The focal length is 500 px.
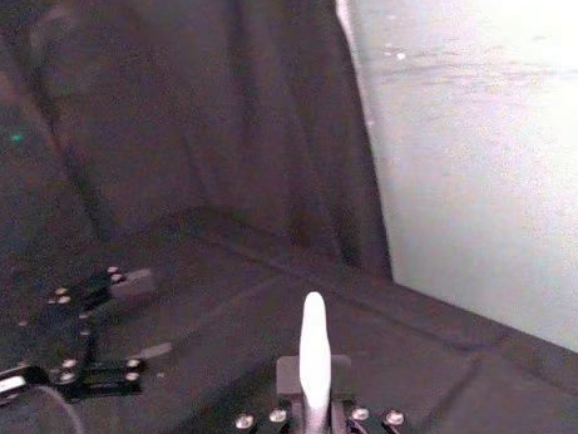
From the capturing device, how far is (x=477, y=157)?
0.747 metres

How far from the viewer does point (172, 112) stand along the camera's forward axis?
82.2 centimetres

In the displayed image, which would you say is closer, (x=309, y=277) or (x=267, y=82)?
(x=309, y=277)

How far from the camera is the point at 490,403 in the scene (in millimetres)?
372

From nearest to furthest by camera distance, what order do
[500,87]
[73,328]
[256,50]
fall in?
1. [73,328]
2. [500,87]
3. [256,50]

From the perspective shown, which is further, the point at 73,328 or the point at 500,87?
the point at 500,87

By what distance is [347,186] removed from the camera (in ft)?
2.953

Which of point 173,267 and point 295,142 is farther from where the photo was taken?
point 295,142

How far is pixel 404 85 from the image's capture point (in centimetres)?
79.2

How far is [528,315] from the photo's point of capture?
803mm

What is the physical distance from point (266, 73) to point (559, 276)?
1.813 ft

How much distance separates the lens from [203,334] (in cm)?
53.2

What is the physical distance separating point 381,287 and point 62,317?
1.028 feet

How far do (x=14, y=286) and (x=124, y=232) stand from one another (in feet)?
0.611

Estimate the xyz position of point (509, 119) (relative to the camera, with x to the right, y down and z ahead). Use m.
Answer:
(0.306, -0.135, 0.680)

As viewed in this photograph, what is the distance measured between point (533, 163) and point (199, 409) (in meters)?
0.539

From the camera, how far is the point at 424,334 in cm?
45.1

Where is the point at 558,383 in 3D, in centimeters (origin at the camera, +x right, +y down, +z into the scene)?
(19.8, 12.2, 37.3)

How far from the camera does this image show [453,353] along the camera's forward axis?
0.423 m

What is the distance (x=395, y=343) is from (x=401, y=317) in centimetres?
3.6

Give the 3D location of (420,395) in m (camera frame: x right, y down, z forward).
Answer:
(0.102, 0.139, 0.394)

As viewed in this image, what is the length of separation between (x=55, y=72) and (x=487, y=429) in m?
0.713

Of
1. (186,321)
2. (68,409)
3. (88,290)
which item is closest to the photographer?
(88,290)
